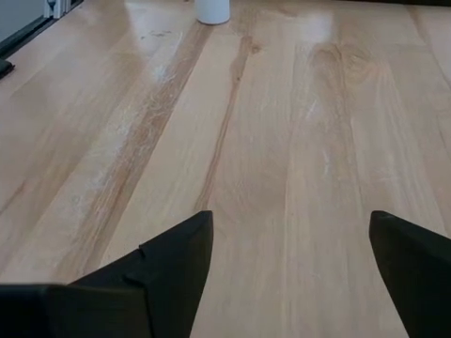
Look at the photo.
The small white cylinder sits 310 millimetres from the gripper's fingertips.
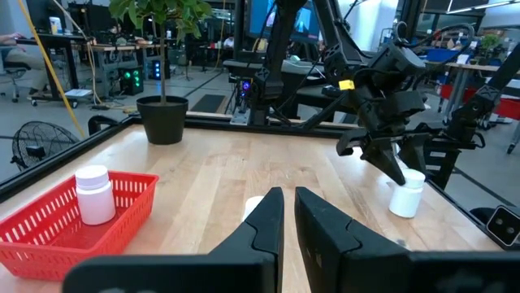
The white cap at 93,174 sits 298 millimetres from the gripper's fingertips.
